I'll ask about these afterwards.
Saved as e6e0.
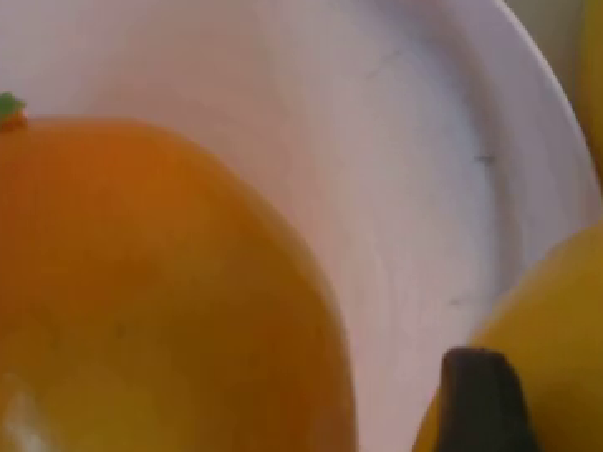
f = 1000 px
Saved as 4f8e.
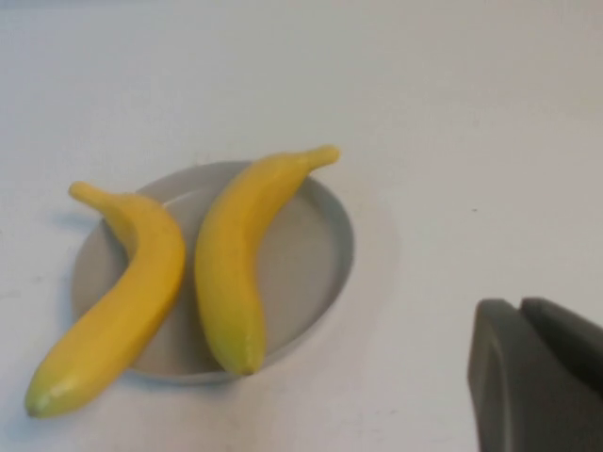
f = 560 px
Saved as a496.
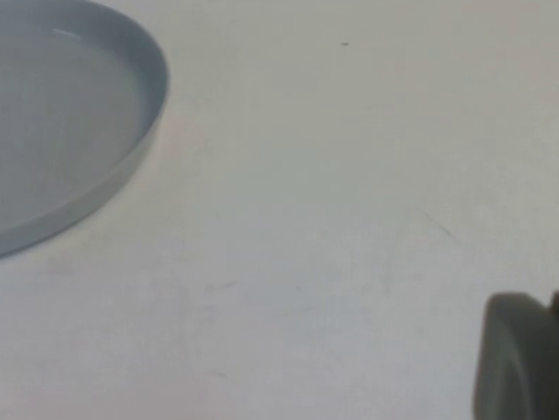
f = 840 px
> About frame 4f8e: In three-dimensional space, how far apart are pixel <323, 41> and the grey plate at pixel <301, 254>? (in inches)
As the crow flies, pixel <323, 41> to the grey plate at pixel <301, 254> is 12.8 inches.
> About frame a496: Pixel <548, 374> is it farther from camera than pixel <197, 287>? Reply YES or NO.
NO
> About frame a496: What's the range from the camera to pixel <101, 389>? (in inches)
The z-distance from the camera to pixel <101, 389> is 11.2 inches.
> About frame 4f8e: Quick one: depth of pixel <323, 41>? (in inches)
The camera is separated from pixel <323, 41> by 25.1 inches.
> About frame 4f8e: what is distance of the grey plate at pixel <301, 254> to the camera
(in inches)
The range from the camera to the grey plate at pixel <301, 254> is 16.0 inches.
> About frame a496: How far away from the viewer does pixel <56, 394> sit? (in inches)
The camera depth at pixel <56, 394> is 11.1 inches.
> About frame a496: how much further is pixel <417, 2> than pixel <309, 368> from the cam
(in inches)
The depth gap between pixel <309, 368> and the farther pixel <417, 2> is 7.3 inches.
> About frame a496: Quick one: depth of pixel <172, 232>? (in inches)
Pixel <172, 232> lies at roughly 13.4 inches from the camera.
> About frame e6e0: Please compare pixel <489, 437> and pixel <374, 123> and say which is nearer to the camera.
Out of pixel <489, 437> and pixel <374, 123>, closest to the camera is pixel <489, 437>.
